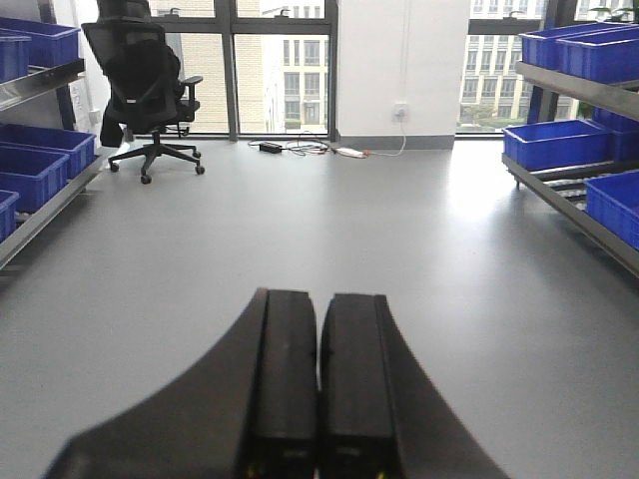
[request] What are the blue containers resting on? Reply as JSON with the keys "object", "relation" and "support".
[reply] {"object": "blue containers", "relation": "on", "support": "metal shelves"}
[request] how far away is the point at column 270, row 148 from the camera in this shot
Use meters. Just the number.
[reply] 3.75
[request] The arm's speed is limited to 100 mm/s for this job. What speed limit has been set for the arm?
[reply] 100 mm/s
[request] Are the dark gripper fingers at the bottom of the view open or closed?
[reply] The gripper looks closed, or very nearly so, with its two fingers side by side.
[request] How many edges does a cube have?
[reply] A cube has 12 edges.
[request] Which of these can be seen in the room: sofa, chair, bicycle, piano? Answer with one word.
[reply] Chair
